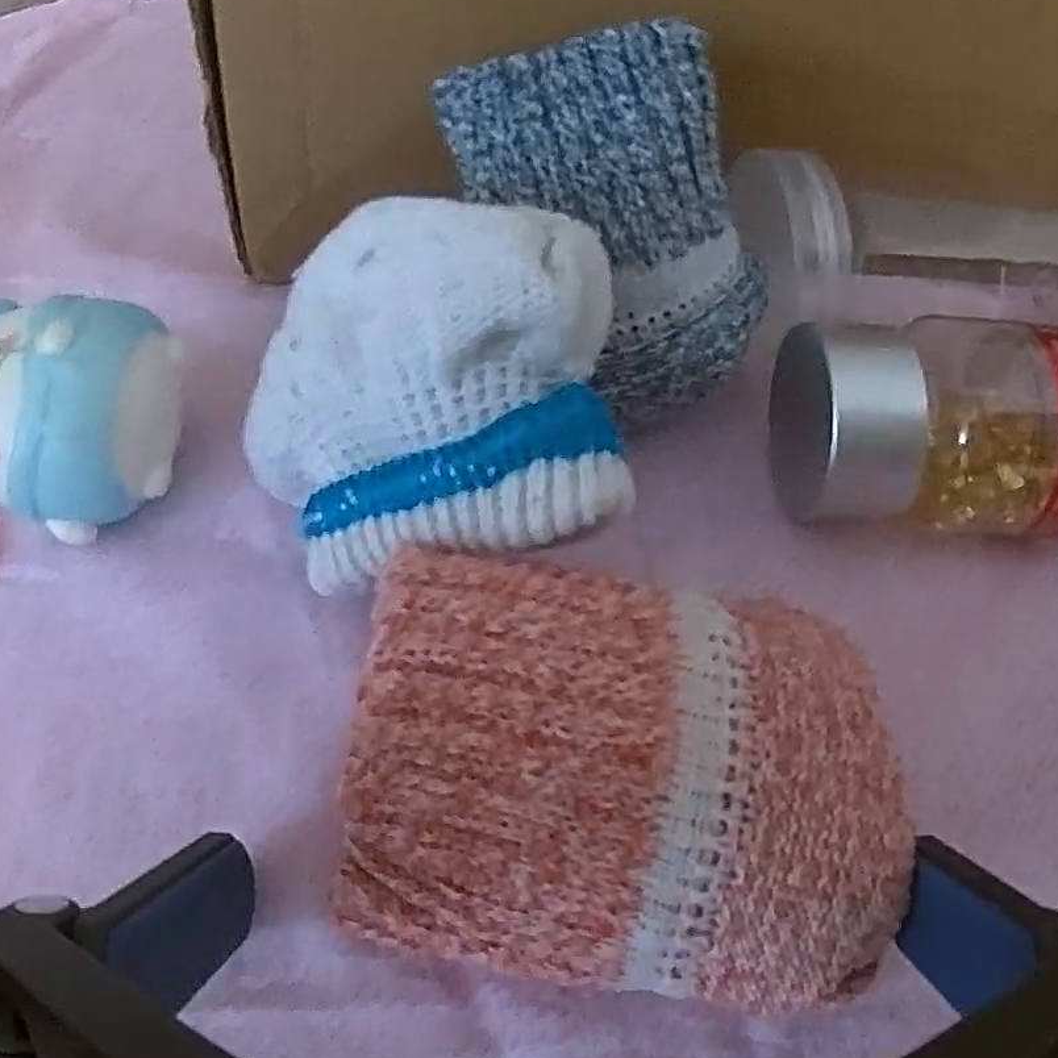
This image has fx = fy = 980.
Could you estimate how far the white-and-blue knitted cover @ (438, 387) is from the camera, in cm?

14.5 centimeters.

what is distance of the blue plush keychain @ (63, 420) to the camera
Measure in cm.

15.3 centimeters.

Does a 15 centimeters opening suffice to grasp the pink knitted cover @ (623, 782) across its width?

Yes.

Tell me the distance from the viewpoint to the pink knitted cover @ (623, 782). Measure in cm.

12.8 centimeters.

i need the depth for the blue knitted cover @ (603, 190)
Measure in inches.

6.4 inches.

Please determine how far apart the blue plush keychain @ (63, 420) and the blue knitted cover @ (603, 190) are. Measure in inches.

4.1 inches.

